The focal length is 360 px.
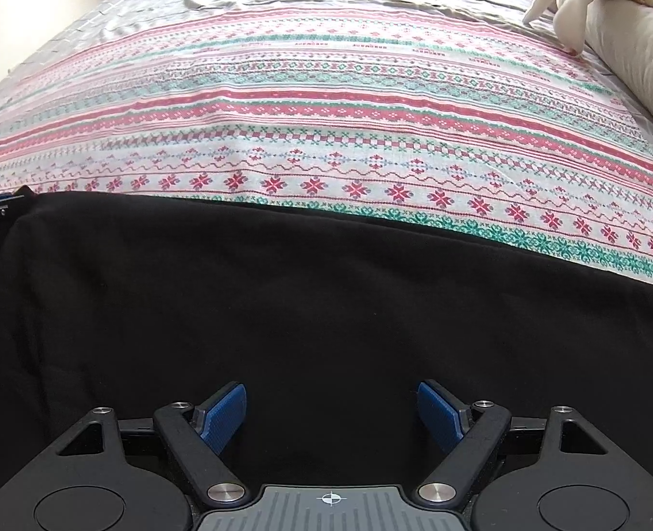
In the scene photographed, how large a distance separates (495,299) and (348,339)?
79 mm

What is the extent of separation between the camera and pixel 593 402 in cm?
13.9

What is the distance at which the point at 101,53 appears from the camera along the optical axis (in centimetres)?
46.8

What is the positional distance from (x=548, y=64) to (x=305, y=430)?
509mm

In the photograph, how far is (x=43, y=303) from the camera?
176 millimetres

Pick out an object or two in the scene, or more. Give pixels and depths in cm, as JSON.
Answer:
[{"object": "black pants", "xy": [332, 315], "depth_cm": 17.1}]

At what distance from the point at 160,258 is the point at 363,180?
5.22 inches

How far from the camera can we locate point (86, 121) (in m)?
0.317

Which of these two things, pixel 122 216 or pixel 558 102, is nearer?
pixel 122 216

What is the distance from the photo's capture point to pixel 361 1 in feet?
1.576

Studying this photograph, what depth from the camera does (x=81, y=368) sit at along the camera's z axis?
15.5cm

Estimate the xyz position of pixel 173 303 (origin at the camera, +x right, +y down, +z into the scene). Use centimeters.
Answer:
(-7.9, 1.8, 17.6)

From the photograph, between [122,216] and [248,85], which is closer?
[122,216]

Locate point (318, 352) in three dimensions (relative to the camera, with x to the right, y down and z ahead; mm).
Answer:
(-4, 39, 161)

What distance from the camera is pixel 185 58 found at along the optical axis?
1.231 feet

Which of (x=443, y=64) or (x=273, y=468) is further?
(x=443, y=64)

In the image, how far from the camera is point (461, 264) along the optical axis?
184 mm

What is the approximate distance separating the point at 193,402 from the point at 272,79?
11.51 inches
